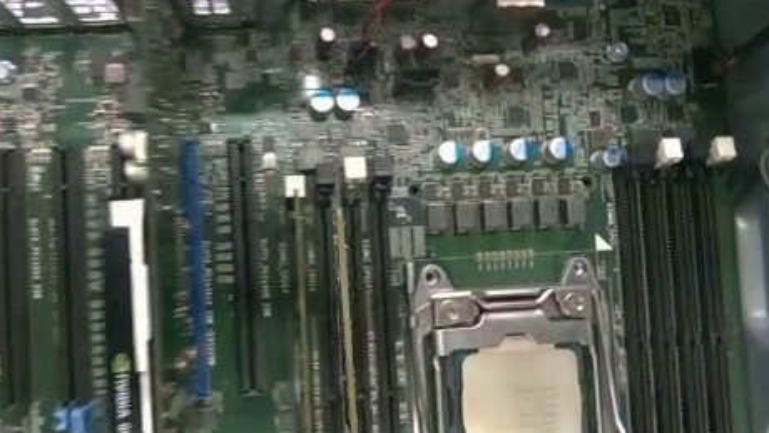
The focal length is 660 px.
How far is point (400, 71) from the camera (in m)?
0.24
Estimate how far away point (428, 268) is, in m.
0.24
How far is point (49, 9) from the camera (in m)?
0.22
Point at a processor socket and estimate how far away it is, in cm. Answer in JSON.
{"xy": [517, 427], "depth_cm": 23.5}
